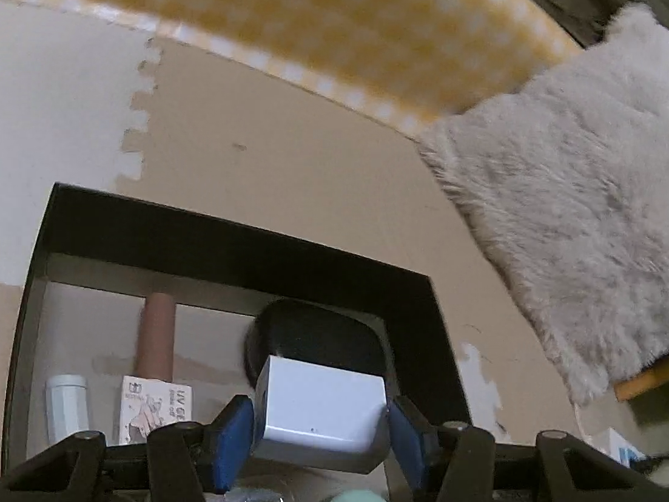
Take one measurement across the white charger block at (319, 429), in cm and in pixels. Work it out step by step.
Physical size ~ 3.4 cm
Edges: (313, 467), (331, 368)
Apparent size = sqrt((331 - 313)**2 + (467 - 368)**2) = 101 px
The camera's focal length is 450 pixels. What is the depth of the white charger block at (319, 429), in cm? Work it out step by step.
Depth = focal length * physical size / apparent size = 450 * 3.4 / 101 = 15.1 cm
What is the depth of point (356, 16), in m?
0.36
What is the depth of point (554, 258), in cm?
41.0
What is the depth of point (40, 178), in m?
0.22
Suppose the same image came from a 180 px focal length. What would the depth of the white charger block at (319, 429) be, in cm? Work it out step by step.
Depth = focal length * physical size / apparent size = 180 * 3.4 / 101 = 6.1 cm
